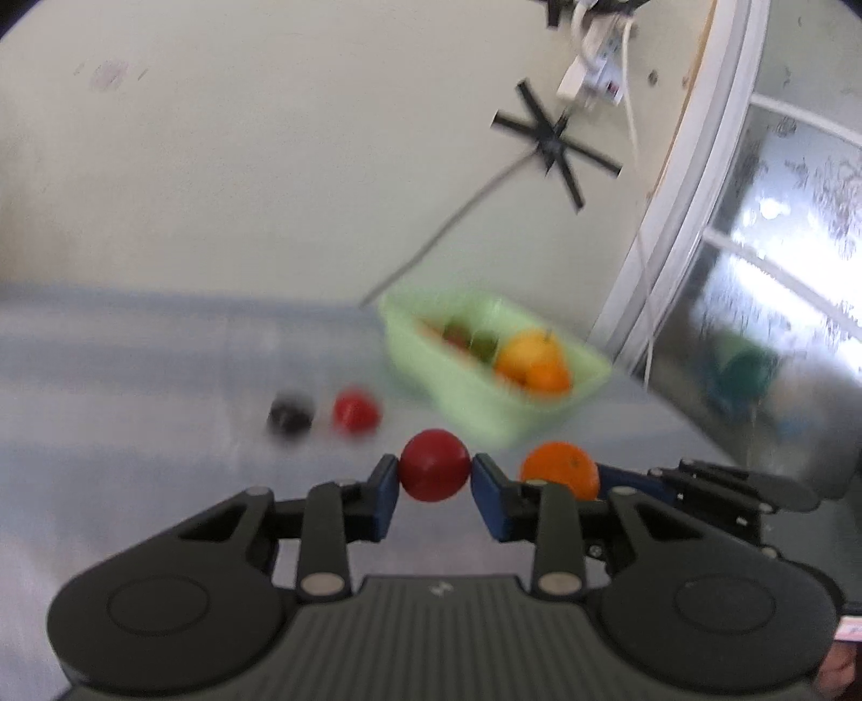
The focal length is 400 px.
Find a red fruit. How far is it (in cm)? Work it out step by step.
Position in the image: (435, 465)
Opposite edges: (434, 429), (434, 502)
Size in the image = 502 − 429 = 73 px
Actual size ≈ 2.9 cm
Depth = focal length × actual size ÷ size in the image = 400 × 2.9 ÷ 73 = 15.9 cm
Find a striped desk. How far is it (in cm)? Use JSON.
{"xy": [134, 377], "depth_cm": 21.2}
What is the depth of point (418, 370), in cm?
30.7
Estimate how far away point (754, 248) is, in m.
0.456
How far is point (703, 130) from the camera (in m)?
0.456
